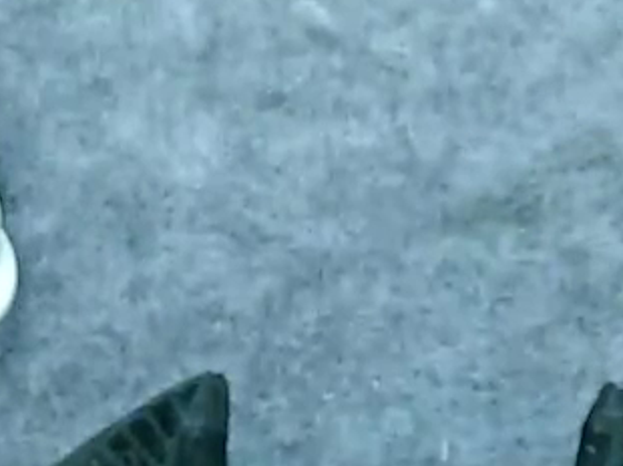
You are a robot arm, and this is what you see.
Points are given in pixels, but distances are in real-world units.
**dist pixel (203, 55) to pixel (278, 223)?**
Somewhere around 3.0 cm.

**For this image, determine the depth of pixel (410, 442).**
Its depth is about 13.3 cm.

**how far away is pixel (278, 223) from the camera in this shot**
Depth: 14.1 cm.

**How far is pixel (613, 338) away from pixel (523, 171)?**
My estimate is 2.8 cm.

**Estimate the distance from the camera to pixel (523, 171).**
About 13.7 cm from the camera.

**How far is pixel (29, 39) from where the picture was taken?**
Looks like 15.1 cm.

